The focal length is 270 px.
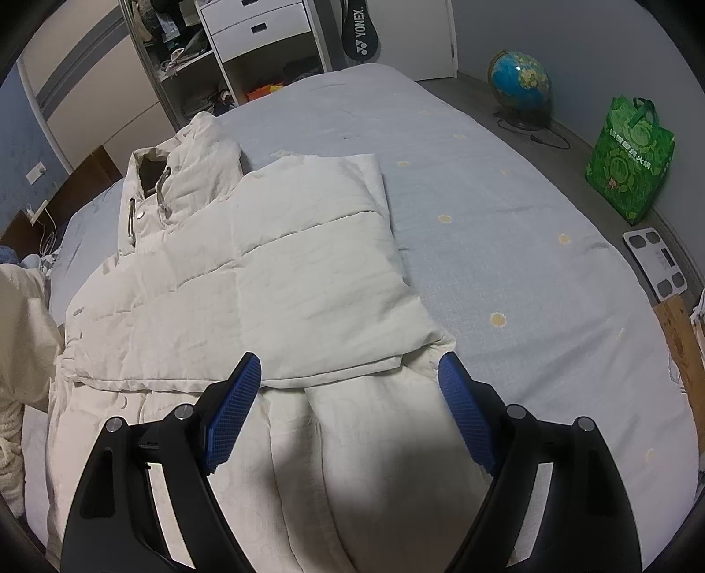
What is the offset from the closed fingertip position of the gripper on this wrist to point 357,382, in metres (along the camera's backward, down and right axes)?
(-0.019, 0.017, 0.003)

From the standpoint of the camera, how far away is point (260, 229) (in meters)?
0.220

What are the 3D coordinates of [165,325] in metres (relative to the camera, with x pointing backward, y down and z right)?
(-0.221, 0.037, -0.183)

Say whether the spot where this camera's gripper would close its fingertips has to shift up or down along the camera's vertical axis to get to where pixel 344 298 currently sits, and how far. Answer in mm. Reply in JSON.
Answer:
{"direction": "up", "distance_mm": 30}

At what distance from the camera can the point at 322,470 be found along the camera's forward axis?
4.64 inches

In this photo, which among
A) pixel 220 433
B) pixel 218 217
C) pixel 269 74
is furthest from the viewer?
pixel 269 74

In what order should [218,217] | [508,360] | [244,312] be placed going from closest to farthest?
1. [508,360]
2. [244,312]
3. [218,217]

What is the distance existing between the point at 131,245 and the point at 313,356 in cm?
35.4

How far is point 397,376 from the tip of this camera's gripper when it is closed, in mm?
37

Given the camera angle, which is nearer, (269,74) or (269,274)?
(269,274)

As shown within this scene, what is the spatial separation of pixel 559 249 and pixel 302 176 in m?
0.260

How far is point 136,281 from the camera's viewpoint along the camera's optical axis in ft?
0.915

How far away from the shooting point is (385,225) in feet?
0.658

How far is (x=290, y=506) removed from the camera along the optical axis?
108 millimetres

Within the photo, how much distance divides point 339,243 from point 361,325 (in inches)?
2.39

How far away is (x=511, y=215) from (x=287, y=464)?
0.284m

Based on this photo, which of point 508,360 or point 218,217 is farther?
point 218,217

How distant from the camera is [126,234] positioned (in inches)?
12.20

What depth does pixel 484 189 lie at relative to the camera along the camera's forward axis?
0.263 m

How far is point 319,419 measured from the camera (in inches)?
5.46

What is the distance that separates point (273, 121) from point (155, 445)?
642 mm

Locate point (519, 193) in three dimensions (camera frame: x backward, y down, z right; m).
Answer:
(-0.249, -0.106, 0.190)

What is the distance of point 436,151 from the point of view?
0.319 metres

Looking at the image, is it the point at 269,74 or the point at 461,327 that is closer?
the point at 461,327

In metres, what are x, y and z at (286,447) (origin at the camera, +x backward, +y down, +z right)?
(-0.134, 0.091, -0.036)

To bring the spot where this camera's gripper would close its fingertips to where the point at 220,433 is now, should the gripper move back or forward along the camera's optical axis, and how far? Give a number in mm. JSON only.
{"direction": "back", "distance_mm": 57}

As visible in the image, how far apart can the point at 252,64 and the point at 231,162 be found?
1.672m
